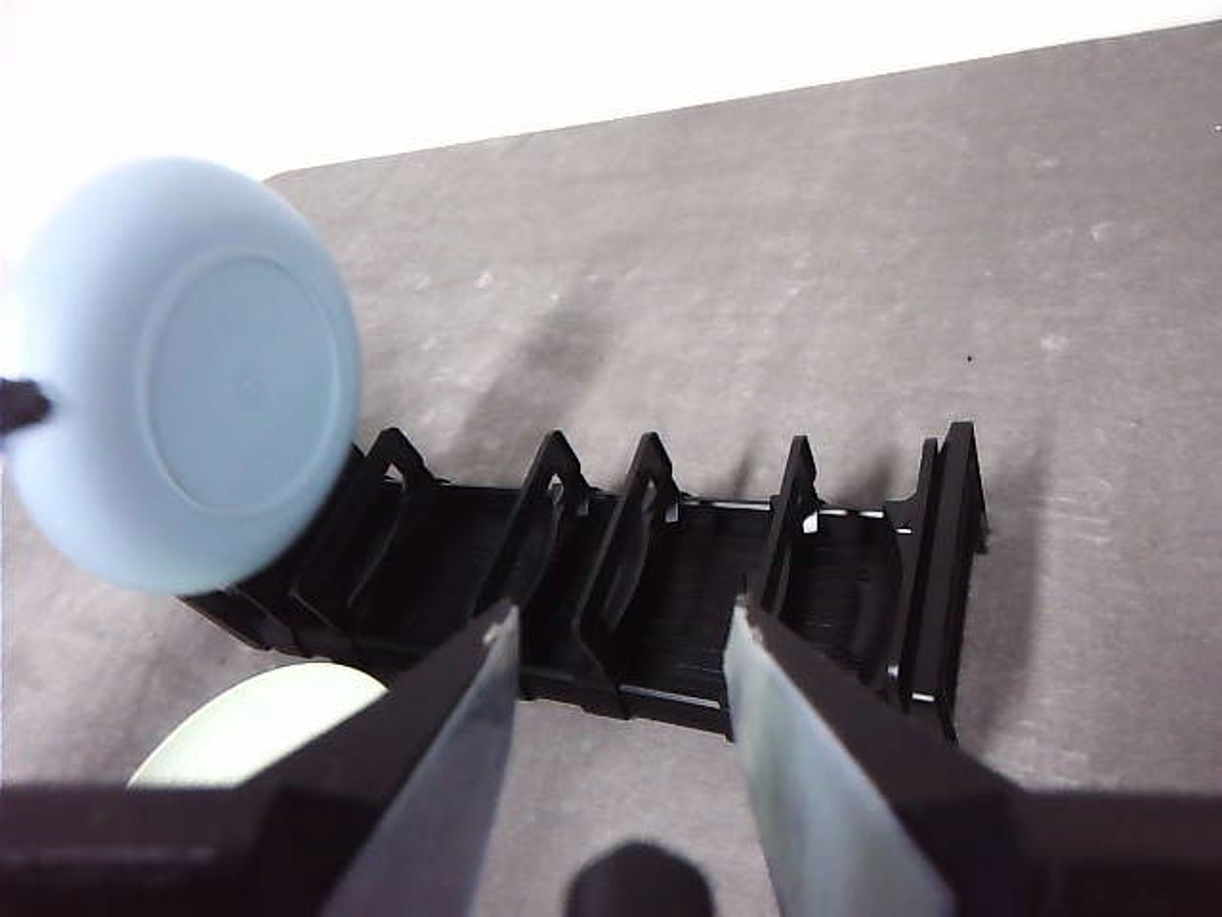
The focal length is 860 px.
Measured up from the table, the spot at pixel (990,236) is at 0 centimeters.
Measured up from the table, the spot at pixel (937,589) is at 8 centimeters.
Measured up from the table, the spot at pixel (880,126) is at 0 centimeters.
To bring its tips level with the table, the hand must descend 24 centimeters.
